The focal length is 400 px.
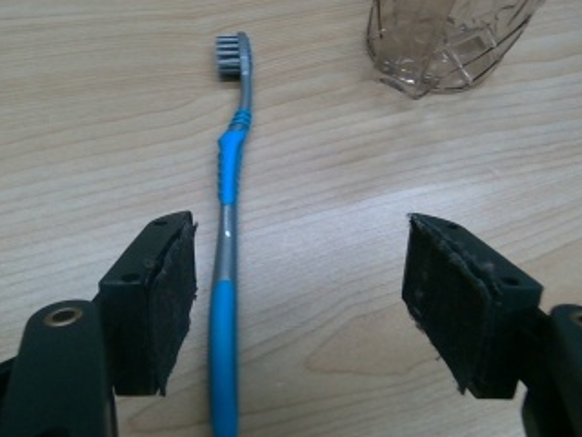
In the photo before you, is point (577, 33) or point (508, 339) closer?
point (508, 339)

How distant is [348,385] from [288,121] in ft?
0.382

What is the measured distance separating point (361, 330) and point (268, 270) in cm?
3.9

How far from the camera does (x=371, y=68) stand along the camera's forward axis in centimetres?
21.1

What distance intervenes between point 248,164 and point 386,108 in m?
0.077

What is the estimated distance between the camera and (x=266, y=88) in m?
0.196

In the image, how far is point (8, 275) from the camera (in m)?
0.135

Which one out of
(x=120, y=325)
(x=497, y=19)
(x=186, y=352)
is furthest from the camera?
(x=497, y=19)

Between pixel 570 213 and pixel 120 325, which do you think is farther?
pixel 570 213

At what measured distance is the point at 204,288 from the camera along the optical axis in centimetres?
14.2

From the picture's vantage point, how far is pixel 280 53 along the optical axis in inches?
8.25

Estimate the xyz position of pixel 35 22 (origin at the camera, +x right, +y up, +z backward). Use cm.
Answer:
(-13.8, 10.6, -20.2)

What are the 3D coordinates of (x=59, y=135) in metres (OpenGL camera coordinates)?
(-0.103, 0.037, -0.168)

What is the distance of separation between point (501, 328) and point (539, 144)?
158 mm

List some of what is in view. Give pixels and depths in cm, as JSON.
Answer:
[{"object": "blue-and-grey plastic toothbrush", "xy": [230, 226], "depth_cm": 14.4}]

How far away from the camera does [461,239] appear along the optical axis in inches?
3.53

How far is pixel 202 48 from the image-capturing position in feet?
0.675

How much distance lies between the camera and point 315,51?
21.3 centimetres
